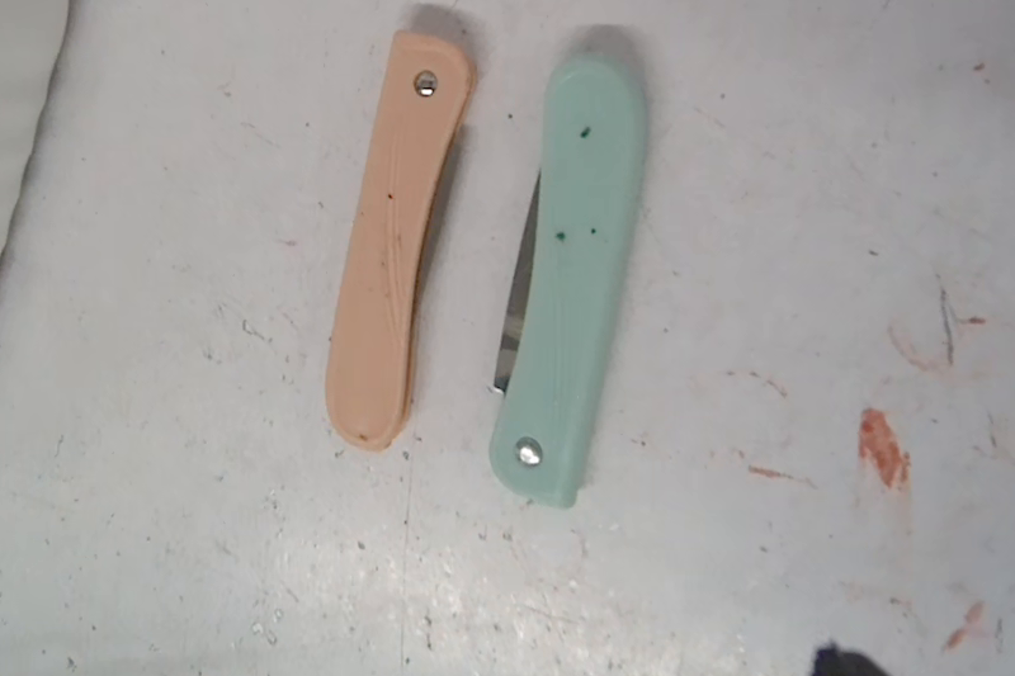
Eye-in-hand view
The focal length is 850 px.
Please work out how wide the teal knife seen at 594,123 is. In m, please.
0.023
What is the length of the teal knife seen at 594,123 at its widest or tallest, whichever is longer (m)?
0.096
